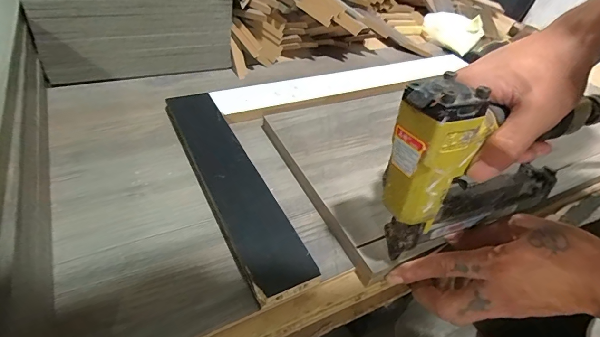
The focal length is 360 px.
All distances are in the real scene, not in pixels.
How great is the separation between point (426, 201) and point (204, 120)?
0.27 metres

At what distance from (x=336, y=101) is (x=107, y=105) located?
29.2 cm

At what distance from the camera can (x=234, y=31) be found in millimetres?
523

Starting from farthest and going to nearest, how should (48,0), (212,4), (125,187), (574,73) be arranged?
(212,4), (48,0), (125,187), (574,73)

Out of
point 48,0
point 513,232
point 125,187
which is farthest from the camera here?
point 48,0

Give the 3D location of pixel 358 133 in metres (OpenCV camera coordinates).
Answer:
(0.071, -0.043, 0.435)

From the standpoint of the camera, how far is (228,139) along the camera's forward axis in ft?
1.29

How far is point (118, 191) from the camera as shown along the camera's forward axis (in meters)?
0.34

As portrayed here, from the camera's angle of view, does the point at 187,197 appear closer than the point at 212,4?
Yes

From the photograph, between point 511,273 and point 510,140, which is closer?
point 510,140

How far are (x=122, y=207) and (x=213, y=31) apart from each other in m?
0.29

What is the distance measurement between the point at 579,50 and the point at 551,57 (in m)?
0.02

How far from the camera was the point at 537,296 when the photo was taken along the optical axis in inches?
10.40

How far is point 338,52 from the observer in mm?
633

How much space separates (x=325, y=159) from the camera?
39.2 centimetres

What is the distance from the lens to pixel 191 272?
0.956ft

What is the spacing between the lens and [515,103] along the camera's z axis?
0.774 feet

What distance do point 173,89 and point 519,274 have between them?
43.9cm

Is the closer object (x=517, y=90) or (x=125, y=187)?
(x=517, y=90)

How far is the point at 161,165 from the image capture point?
373 mm

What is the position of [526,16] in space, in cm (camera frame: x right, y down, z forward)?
(133.9, -89.8, 211.3)

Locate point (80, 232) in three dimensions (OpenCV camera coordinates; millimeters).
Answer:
(-187, 55, 304)

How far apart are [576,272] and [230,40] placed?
18.68 inches
